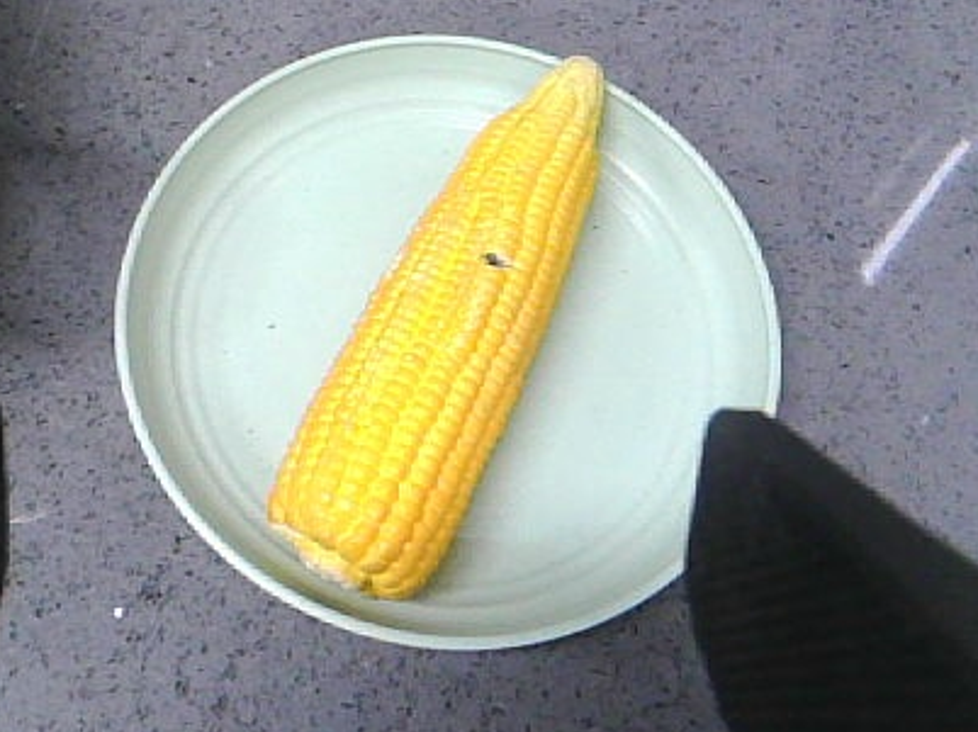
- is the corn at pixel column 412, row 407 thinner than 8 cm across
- yes
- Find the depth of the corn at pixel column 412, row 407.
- about 32 cm
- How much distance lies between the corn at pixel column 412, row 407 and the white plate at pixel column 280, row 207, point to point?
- about 10 cm
